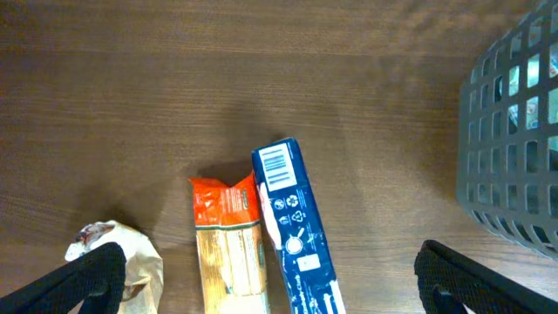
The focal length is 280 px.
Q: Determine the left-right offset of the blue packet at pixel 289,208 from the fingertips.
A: Right by 0.4 inches.
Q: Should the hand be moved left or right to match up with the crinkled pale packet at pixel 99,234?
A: Left.
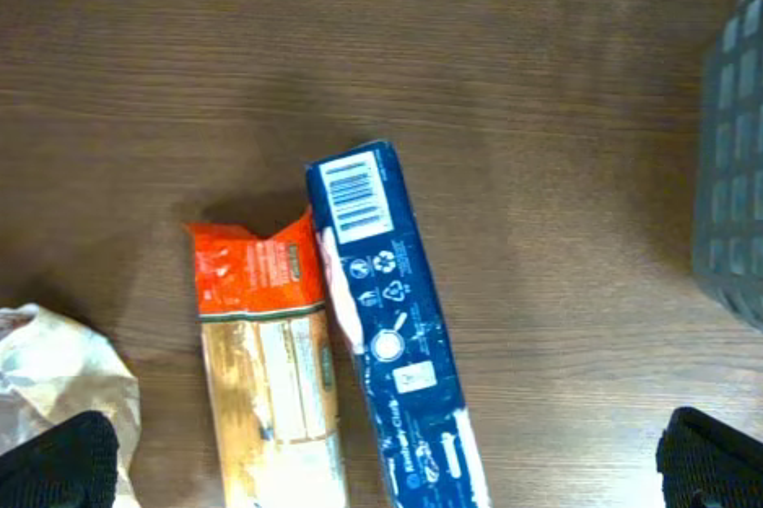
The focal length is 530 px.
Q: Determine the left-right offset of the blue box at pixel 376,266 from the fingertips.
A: Left by 0.6 inches.
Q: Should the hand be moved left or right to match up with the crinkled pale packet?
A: Left.
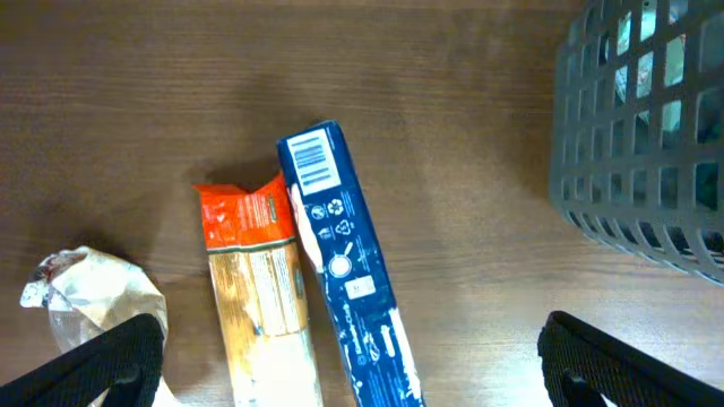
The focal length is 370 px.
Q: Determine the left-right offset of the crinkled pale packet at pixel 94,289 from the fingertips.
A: Left by 9.1 inches.
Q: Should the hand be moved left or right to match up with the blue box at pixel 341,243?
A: Left.
